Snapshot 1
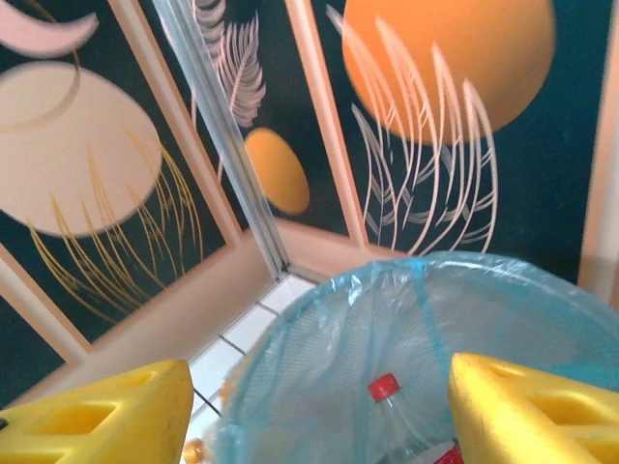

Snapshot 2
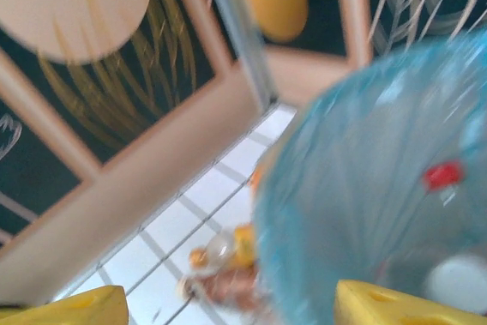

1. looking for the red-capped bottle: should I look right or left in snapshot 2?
right
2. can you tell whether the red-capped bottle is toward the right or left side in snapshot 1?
right
